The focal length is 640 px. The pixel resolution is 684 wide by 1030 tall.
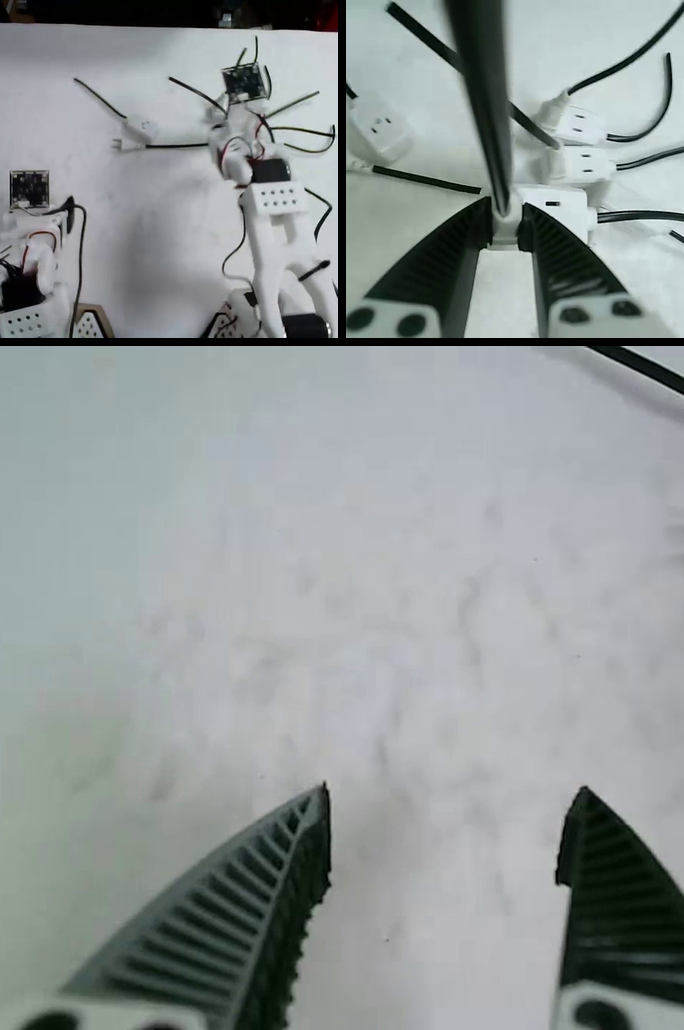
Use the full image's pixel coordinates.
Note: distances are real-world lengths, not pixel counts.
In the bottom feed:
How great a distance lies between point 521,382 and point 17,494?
0.726 feet

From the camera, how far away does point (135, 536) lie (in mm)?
264

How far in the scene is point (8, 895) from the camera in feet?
0.67

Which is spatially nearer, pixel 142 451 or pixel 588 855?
pixel 588 855

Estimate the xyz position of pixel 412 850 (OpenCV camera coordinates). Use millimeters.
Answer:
(20, 46, 183)

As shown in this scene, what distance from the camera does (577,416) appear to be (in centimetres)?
24.4

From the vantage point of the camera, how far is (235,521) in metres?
0.26

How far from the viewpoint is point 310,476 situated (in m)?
0.26

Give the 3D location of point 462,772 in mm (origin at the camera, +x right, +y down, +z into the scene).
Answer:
(36, 25, 190)

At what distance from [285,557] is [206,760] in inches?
3.24

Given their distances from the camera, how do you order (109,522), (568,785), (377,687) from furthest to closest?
(109,522), (377,687), (568,785)

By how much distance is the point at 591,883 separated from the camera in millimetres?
97

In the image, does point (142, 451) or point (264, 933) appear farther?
point (142, 451)

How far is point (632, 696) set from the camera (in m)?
0.19

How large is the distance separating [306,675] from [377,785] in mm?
46

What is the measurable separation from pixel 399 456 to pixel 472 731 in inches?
4.79

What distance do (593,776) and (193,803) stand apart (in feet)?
0.40

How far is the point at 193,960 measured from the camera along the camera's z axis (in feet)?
0.28

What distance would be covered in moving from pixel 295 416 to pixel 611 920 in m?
0.25

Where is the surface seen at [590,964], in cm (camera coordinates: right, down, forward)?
(3.2, 3.6, 8.3)

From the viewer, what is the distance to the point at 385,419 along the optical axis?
0.871 feet

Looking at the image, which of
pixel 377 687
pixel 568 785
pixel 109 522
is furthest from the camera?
pixel 109 522

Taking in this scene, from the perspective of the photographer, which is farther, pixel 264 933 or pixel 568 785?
pixel 568 785
